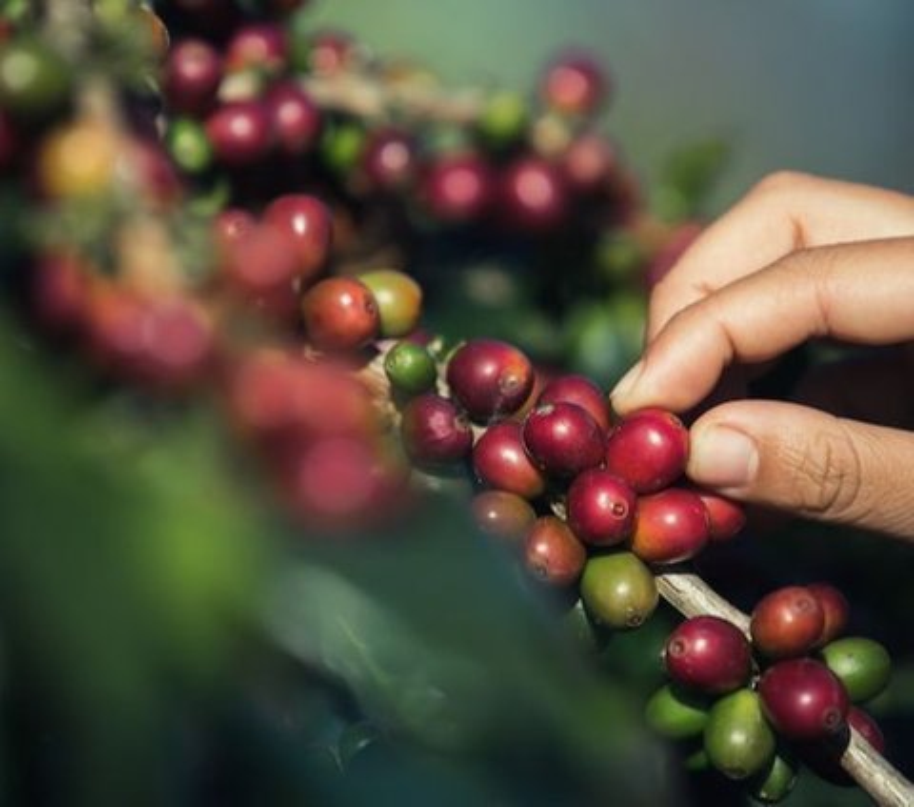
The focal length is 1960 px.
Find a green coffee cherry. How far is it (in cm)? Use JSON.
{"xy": [739, 735], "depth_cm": 35.1}
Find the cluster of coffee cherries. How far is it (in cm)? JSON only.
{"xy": [772, 689], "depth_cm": 35.5}
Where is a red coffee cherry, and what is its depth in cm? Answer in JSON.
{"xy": [709, 655], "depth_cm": 34.9}
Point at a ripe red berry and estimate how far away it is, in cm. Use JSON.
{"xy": [804, 699], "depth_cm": 34.5}
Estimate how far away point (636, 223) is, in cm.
47.8
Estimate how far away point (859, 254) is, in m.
0.429
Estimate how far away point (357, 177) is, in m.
0.419
